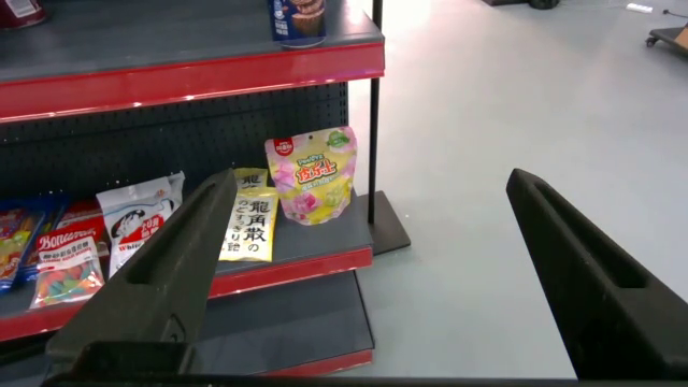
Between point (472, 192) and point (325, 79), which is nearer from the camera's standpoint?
point (325, 79)

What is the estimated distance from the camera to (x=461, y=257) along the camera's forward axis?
1362 mm

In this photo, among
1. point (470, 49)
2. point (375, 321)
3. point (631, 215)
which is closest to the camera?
point (375, 321)

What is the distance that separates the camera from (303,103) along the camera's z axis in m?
0.805

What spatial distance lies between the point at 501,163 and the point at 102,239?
1650 mm

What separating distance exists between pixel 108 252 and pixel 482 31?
9.434ft

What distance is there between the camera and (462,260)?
4.431 feet

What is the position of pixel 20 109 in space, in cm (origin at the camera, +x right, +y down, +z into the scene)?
(-34.1, -9.3, 37.1)

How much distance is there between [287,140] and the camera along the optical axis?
64.4cm

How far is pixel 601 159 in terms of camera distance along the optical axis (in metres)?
1.790

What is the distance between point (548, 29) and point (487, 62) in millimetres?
850

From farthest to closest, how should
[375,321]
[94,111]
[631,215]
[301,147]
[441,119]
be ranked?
[441,119] > [631,215] > [375,321] > [301,147] > [94,111]

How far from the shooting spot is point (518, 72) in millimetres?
2302

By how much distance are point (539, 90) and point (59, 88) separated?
239.9cm

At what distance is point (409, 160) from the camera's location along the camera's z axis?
1734mm

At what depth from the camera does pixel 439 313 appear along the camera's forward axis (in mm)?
1205

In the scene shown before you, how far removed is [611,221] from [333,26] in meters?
1.611

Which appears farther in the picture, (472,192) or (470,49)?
(470,49)

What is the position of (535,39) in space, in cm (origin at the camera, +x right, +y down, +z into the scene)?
(143.4, -118.8, 264.8)

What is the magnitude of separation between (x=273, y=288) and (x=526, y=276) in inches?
36.00

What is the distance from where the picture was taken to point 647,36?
8.904 feet

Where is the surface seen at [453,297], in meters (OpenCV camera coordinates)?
(0.380, 0.353, 1.247)

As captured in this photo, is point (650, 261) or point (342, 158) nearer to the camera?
point (342, 158)
